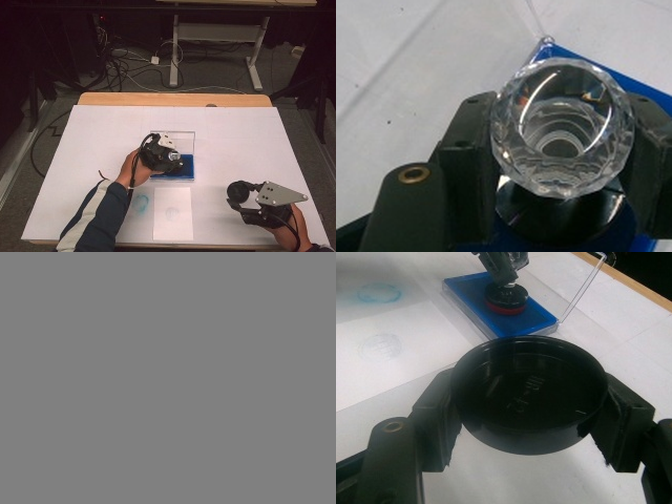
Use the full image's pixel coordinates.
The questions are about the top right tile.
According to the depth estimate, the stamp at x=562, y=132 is 3.2 in from the camera.
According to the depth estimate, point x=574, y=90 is 3.2 in from the camera.
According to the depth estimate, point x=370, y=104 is 7.1 in from the camera.
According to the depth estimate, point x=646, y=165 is 3.0 in from the camera.
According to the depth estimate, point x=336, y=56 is 7.8 in from the camera.
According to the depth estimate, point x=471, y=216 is 3.2 in from the camera.
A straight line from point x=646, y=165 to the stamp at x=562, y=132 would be 0.8 in long.
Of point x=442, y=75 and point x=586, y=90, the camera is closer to point x=586, y=90.
